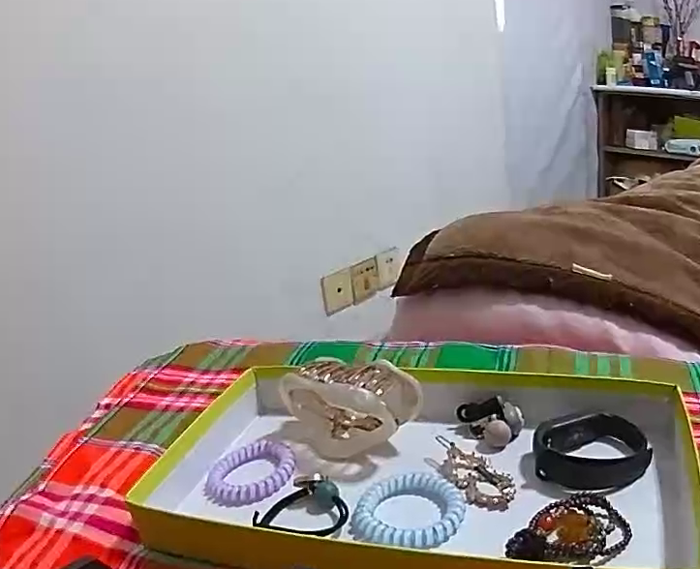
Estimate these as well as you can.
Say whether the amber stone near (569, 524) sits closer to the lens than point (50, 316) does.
yes
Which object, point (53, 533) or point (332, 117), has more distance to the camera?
point (332, 117)
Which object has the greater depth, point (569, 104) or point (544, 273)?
point (569, 104)
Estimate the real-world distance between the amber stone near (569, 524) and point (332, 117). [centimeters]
roughly 117.6 cm
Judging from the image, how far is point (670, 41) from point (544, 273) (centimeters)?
roughly 228.5 cm
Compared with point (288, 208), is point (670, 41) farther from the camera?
yes
